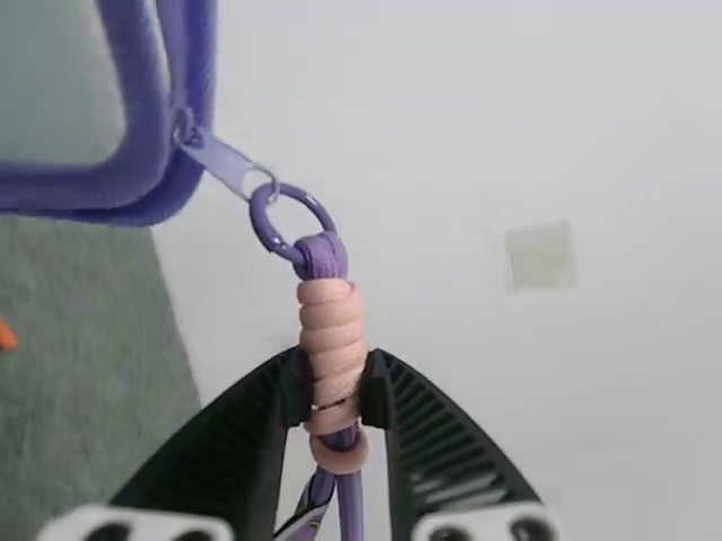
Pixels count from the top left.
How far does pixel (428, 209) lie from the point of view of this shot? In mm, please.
472 mm
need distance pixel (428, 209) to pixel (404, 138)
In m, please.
0.069 m
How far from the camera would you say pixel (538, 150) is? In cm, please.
46.3 cm
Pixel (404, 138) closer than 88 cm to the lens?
Yep
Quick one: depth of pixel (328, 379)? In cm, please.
12.4 cm
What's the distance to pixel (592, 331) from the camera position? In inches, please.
18.6 in
